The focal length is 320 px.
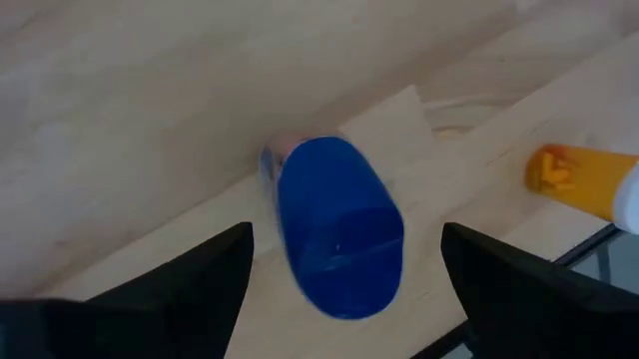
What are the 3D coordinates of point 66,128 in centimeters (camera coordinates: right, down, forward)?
(-11.9, -2.5, 14.9)

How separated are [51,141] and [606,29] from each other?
341 mm

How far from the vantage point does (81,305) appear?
1.57 inches

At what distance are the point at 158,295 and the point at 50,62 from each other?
14.1 cm

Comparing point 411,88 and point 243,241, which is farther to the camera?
point 411,88

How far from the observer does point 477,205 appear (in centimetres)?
23.5

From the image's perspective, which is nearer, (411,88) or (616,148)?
(411,88)

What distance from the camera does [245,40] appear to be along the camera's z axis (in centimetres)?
15.9

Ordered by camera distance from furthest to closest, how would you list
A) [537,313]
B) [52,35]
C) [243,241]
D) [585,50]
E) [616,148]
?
[616,148] > [585,50] > [52,35] > [243,241] > [537,313]

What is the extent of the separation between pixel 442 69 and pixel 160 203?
0.589 feet

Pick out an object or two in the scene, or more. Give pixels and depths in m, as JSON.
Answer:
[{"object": "rounded blue bottle", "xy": [334, 224], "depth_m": 0.103}]

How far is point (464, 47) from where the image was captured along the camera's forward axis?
19.4cm

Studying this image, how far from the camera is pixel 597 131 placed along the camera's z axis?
0.247 m

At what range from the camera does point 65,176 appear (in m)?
0.155

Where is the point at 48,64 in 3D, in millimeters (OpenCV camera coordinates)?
(-120, -52, 140)

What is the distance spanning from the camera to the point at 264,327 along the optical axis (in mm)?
214

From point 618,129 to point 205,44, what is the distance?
308mm

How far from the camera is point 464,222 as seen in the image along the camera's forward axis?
0.236 m
